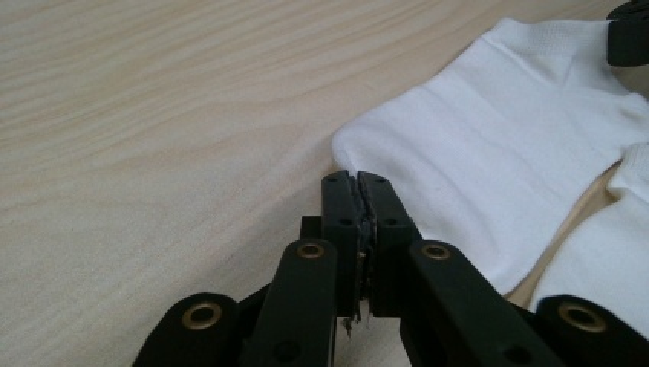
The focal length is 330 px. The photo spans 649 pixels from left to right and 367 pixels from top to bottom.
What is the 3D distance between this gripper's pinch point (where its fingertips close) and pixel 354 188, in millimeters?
16

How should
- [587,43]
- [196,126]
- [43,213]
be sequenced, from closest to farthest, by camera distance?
[43,213] < [196,126] < [587,43]

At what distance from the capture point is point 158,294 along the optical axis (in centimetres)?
9.9

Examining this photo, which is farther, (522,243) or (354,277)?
(522,243)

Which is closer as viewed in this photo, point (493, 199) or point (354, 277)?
point (354, 277)

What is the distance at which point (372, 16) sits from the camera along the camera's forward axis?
173mm

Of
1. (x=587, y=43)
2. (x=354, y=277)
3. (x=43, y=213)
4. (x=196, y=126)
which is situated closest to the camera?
(x=354, y=277)

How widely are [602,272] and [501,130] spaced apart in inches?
2.59

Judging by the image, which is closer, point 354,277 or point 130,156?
point 354,277

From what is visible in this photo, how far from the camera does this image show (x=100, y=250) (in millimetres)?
102

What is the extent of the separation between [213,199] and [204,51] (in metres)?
0.071

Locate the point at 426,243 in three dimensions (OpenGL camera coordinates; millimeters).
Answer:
(22, -13, -73)

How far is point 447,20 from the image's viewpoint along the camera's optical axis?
0.182m

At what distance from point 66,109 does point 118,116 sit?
0.018 meters

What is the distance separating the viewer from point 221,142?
125 millimetres

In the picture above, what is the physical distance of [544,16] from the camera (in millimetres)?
200

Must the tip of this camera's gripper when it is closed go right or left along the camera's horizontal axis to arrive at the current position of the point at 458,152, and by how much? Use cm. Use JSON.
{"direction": "right", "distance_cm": 4.2}

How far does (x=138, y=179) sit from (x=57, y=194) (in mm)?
24

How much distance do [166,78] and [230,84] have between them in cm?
2.5

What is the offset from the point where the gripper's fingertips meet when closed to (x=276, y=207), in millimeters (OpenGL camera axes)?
(-27, -1, -4)

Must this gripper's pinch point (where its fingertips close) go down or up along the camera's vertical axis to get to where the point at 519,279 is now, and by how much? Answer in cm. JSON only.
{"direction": "down", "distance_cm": 2.2}

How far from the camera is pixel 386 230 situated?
76 millimetres

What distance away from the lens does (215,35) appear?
0.149 meters

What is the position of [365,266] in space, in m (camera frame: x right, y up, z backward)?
(0.010, -0.020, -0.082)

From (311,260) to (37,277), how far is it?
8.6cm

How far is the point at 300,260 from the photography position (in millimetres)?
69

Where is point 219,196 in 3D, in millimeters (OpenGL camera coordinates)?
(-37, -4, -116)
